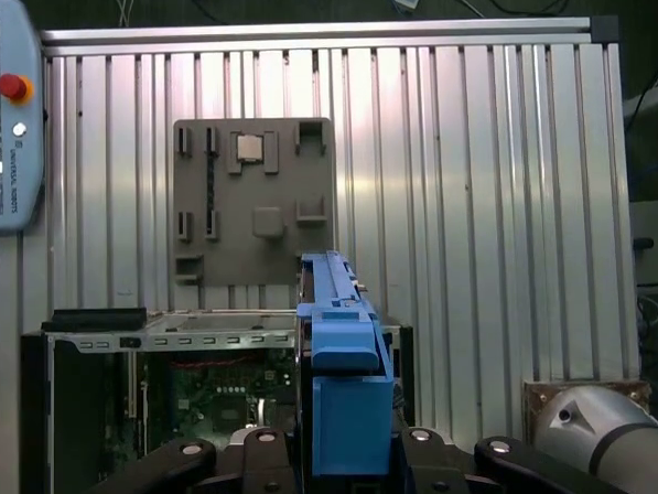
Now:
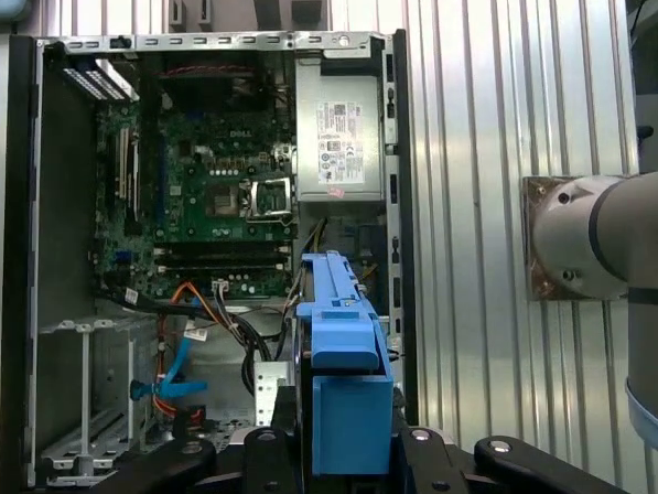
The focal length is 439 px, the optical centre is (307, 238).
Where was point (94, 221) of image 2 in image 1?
[104, 437]
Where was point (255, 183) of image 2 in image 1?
[261, 400]
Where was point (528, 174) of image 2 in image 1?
[530, 383]
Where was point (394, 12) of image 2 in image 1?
[399, 212]
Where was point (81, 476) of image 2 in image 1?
out of view
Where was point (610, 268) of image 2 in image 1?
out of view
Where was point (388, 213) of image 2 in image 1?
out of view
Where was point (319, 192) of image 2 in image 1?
hidden
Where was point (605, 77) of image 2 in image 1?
[607, 277]
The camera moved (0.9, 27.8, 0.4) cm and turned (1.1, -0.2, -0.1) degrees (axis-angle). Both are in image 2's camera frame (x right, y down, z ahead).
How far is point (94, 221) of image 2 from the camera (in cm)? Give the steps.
In image 1: (104, 437)
Lens distortion: small
Corrected for the turn = (104, 437) rotated by (-1.1, 0.2, 0.1) degrees = (104, 447)
Shift in y = 447 - 221 = 226 px
Pixels from centre = 447 - 238 = 209 px
Depth = (focal length · move down - pixels from centre · move ahead) / shift = (439 · 27.8 - 209 · 0.4) / 226 = (12204.2 - 83.6) / 226 = 12120.6 / 226 = 53.6 cm
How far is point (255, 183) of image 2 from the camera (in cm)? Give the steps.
In image 1: (261, 400)
Lens distortion: small
Corrected for the turn = (261, 400) rotated by (-1.1, 0.2, 0.1) degrees = (262, 410)
Shift in y = 410 - 183 = 227 px
Pixels from centre = 410 - 238 = 172 px
Depth = (focal length · move down - pixels from centre · move ahead) / shift = (439 · 27.8 - 172 · 0.4) / 227 = (12204.2 - 68.8) / 227 = 12135.4 / 227 = 53.5 cm
